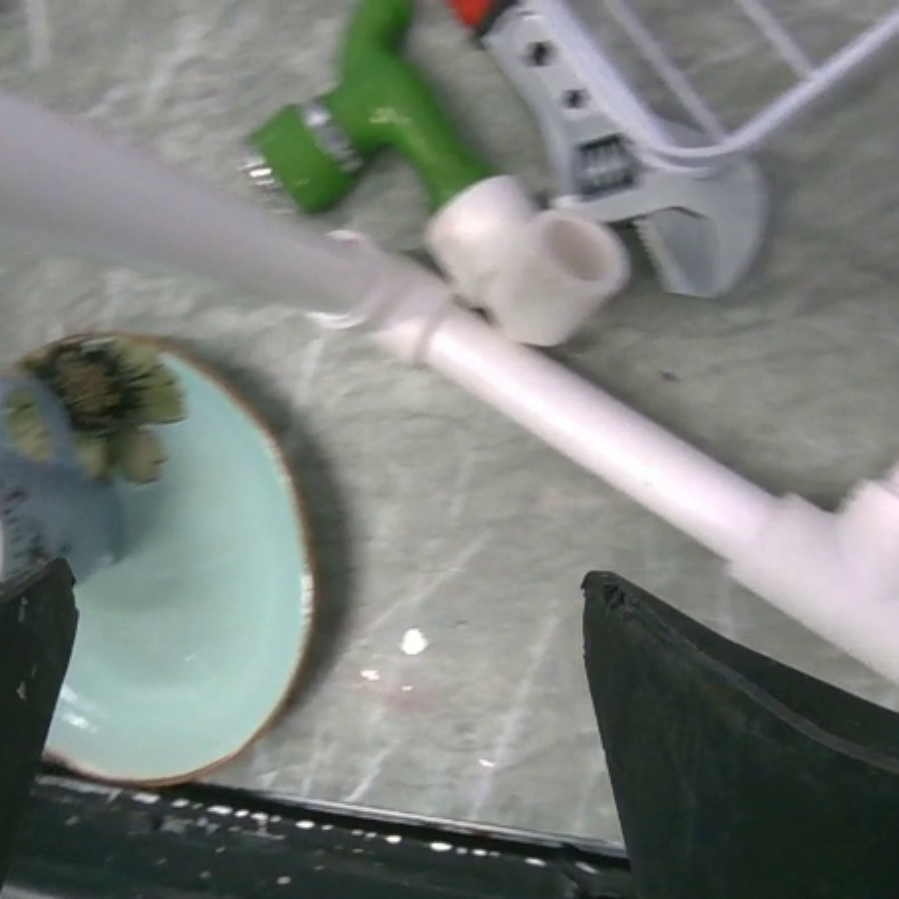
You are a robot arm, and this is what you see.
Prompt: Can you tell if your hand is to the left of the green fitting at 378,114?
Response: yep

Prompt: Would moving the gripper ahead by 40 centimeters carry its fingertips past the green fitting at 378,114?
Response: yep

